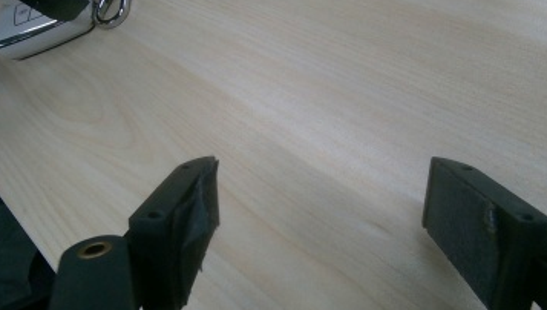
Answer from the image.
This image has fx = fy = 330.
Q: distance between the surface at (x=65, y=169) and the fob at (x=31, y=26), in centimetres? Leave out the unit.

10.0

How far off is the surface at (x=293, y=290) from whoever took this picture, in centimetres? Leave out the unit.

12.3

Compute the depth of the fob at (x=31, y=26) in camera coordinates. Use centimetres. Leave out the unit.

21.1

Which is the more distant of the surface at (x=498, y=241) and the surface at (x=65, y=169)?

surface at (x=65, y=169)

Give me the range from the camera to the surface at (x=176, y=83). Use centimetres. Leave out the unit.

17.9

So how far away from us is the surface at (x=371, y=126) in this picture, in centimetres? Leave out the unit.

13.7

